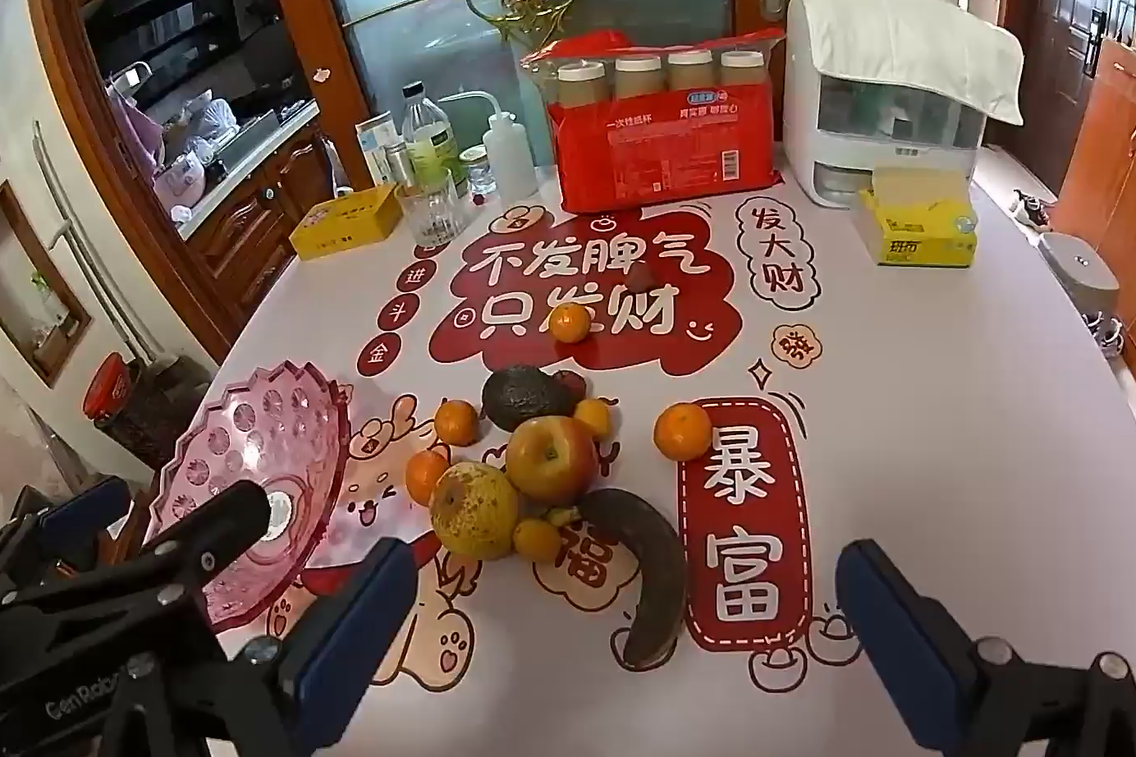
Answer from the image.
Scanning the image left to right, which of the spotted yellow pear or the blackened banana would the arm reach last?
The blackened banana
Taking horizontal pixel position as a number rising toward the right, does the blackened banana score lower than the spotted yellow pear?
No
